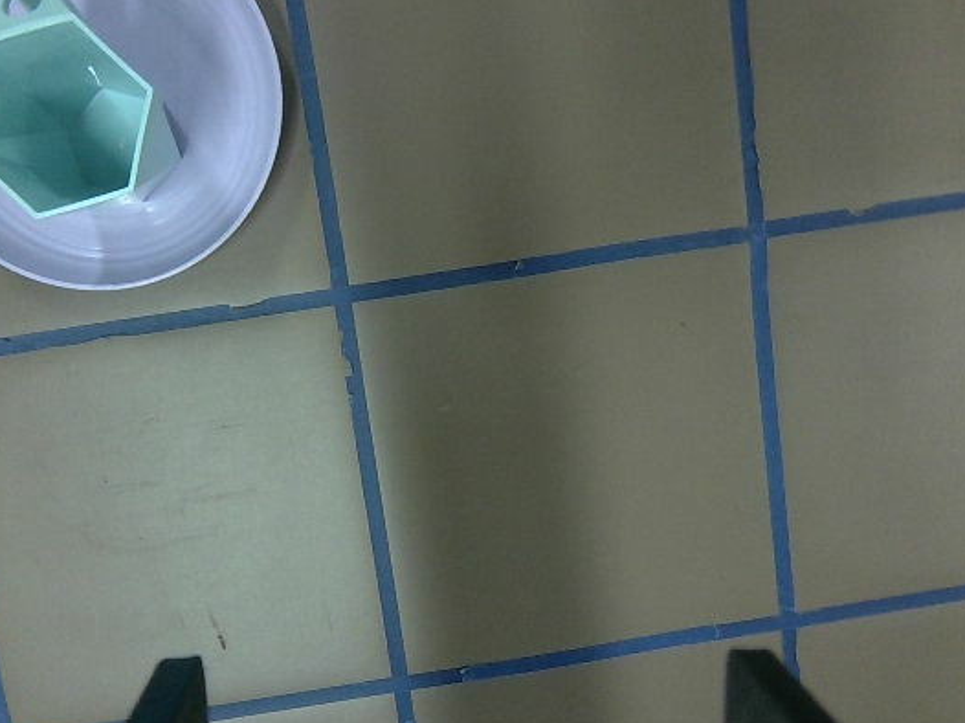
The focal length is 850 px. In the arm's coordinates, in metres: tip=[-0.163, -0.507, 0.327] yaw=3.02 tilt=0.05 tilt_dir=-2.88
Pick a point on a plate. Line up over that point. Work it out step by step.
Plate: pixel (206, 180)
Going straight down, the gripper lands at: (392, 410)
Error right in the image ≈ -0.101 m
Error up in the image ≈ 0.133 m
Image right, in the arm's axes = (cos(yaw), sin(yaw)) = (cos(3.02), sin(3.02)) = (-0.993, 0.121)
Image up, in the arm's axes = (-sin(yaw), cos(yaw)) = (-0.121, -0.993)
Move = error right × image right + error up × image up = -0.101 × (-0.993, 0.121) + 0.133 × (-0.121, -0.993) = (0.084, -0.144) m
Target = tip + move = (-0.163, -0.507) + (0.084, -0.144) = (-0.079, -0.651) m
Distance to move = √(0.084² + (-0.144)²) = 0.167 m
Lined up already (within 0.02 m)? 0.167 ≥ 0.02, so no
